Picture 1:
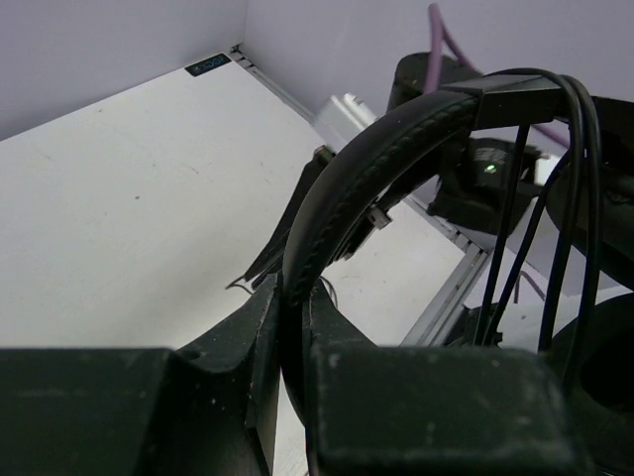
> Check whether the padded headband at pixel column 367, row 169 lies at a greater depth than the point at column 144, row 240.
No
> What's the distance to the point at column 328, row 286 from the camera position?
658 millimeters
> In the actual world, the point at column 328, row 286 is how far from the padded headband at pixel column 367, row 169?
560 millimeters
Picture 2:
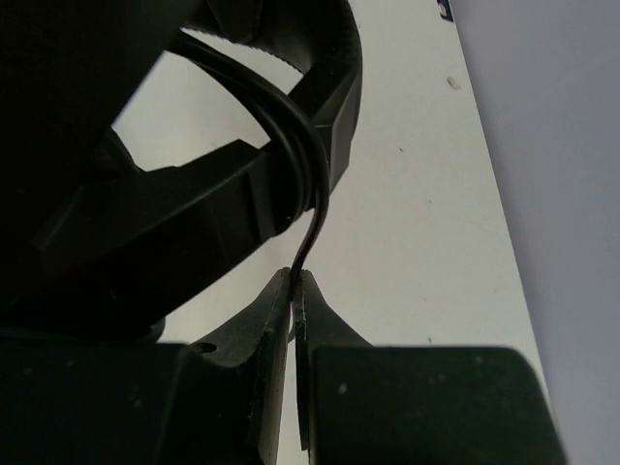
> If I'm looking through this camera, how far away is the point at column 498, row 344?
564 millimeters
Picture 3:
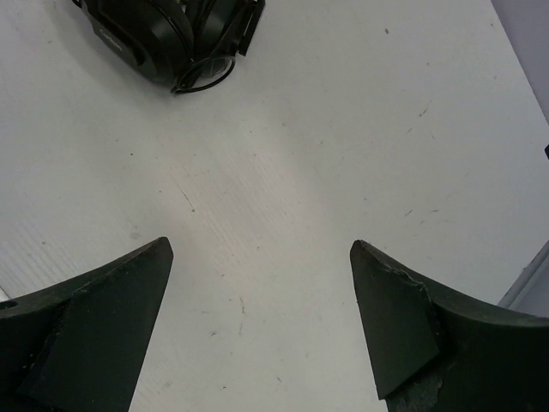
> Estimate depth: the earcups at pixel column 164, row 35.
250 millimeters
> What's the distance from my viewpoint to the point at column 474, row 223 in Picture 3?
450 millimeters
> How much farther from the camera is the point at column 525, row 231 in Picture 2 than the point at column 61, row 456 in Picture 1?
602 millimeters
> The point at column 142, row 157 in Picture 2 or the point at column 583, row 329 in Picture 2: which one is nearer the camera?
The point at column 142, row 157 in Picture 2
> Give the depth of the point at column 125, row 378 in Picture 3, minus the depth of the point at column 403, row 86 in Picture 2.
-523 millimeters
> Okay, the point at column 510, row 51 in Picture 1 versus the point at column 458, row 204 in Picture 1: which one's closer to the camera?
The point at column 458, row 204 in Picture 1
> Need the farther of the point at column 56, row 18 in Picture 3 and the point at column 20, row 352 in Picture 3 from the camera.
The point at column 56, row 18 in Picture 3
